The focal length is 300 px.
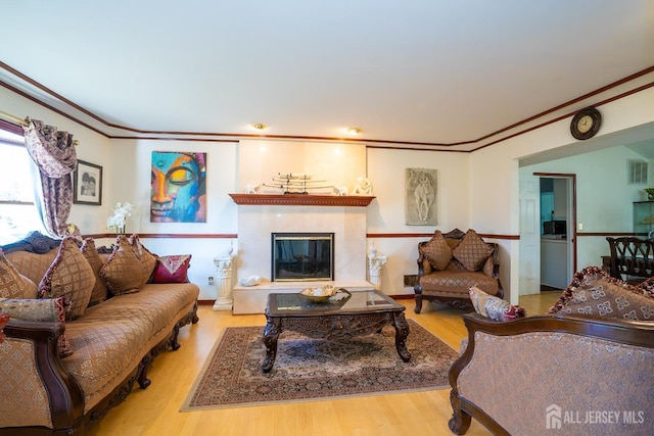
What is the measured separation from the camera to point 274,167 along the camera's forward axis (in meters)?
4.29

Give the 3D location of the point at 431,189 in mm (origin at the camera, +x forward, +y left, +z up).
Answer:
(4727, -1667, 456)

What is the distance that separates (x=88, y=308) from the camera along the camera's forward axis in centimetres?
229

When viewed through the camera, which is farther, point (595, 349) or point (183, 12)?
point (183, 12)

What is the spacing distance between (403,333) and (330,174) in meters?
2.57

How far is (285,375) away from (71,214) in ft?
10.1

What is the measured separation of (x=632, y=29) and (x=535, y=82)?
72cm

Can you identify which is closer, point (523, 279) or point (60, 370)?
point (60, 370)

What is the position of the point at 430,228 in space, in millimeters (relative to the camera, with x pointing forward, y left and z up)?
(4723, -1650, -163)

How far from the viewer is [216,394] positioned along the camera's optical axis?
6.76 ft

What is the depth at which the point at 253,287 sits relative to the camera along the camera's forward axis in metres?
3.86

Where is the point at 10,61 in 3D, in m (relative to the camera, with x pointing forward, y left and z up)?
(2.25, 2.40, 1.19)

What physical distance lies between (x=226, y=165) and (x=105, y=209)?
1716 mm

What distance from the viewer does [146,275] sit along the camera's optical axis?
299cm

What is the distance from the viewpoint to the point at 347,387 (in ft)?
7.06

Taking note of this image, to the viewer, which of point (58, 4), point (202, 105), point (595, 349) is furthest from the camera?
point (202, 105)

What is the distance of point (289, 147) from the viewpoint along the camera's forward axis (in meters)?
4.32

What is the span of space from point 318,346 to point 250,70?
99.3 inches

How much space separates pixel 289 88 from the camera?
2715mm

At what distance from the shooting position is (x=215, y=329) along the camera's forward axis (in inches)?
131

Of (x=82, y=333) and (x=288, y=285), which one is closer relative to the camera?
(x=82, y=333)

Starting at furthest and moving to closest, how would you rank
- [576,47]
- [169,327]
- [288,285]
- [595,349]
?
[288,285] > [169,327] > [576,47] > [595,349]

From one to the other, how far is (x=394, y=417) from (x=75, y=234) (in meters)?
3.49
